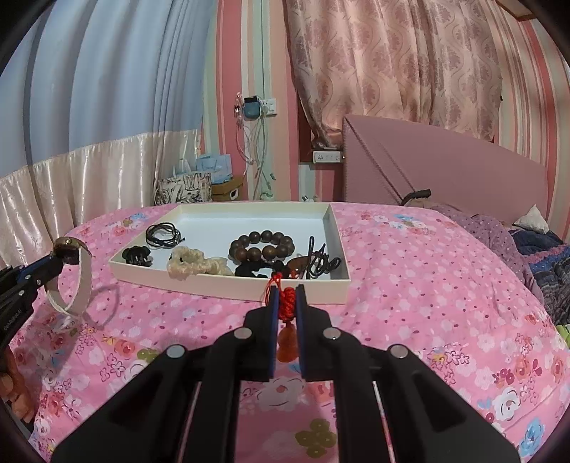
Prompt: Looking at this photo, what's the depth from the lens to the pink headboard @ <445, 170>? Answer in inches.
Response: 36.3

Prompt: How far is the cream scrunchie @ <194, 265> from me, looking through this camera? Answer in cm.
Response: 22.1

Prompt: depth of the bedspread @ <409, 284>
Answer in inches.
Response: 9.2

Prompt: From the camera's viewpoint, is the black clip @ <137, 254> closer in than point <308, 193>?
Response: yes

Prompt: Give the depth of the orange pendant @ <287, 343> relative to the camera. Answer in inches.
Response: 4.1

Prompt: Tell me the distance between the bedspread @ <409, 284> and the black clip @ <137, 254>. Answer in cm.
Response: 36.6

